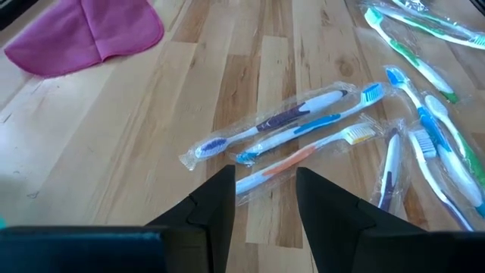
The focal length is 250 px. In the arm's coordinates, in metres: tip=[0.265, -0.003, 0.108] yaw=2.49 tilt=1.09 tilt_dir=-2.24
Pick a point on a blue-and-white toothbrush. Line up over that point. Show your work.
Blue-and-white toothbrush: at (460, 177)
Going straight down, the gripper lands at: (253, 253)
Error right in the picture ~ 0.182 m
Error up in the picture ~ 0.058 m
Picture right, in the arm's axes = (cos(yaw), sin(yaw)) = (cos(2.49), sin(2.49)) = (-0.795, 0.606)
Picture up, in the arm's axes = (-sin(yaw), cos(yaw)) = (-0.606, -0.795)
Move = error right * picture right + error up * picture up = 0.182 * (-0.795, 0.606) + 0.058 * (-0.606, -0.795) = (-0.180, 0.064) m
New position = tip + move = (0.265, -0.003) + (-0.180, 0.064) = (0.085, 0.061) m
Distance to move = sqrt((-0.180)**2 + 0.064**2) = 0.191 m
Lined up already (within 0.02 m)? 0.191 >= 0.02, so no
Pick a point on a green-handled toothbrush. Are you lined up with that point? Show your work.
Green-handled toothbrush: at (374, 17)
Going straight down, the gripper lands at: (253, 253)
Error right in the picture ~ 0.191 m
Error up in the picture ~ 0.327 m
Picture right, in the arm's axes = (cos(yaw), sin(yaw)) = (cos(2.49), sin(2.49)) = (-0.795, 0.606)
Picture up, in the arm's axes = (-sin(yaw), cos(yaw)) = (-0.606, -0.795)
Move = error right * picture right + error up * picture up = 0.191 * (-0.795, 0.606) + 0.327 * (-0.606, -0.795) = (-0.350, -0.144) m
New position = tip + move = (0.265, -0.003) + (-0.350, -0.144) = (-0.085, -0.147) m
Distance to move = sqrt((-0.350)**2 + (-0.144)**2) = 0.378 m
Lined up (within 0.02 m)? 0.378 >= 0.02, so no
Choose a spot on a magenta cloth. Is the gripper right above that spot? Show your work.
Magenta cloth: at (89, 30)
Going straight down, the gripper lands at: (253, 253)
Error right in the picture ~ -0.219 m
Error up in the picture ~ 0.273 m
Picture right, in the arm's axes = (cos(yaw), sin(yaw)) = (cos(2.49), sin(2.49)) = (-0.795, 0.606)
Picture up, in the arm's axes = (-sin(yaw), cos(yaw)) = (-0.606, -0.795)
Move = error right * picture right + error up * picture up = -0.219 * (-0.795, 0.606) + 0.273 * (-0.606, -0.795) = (0.009, -0.350) m
New position = tip + move = (0.265, -0.003) + (0.009, -0.350) = (0.274, -0.353) m
Distance to move = sqrt(0.009**2 + (-0.350)**2) = 0.350 m
Lined up (within 0.02 m)? 0.350 >= 0.02, so no
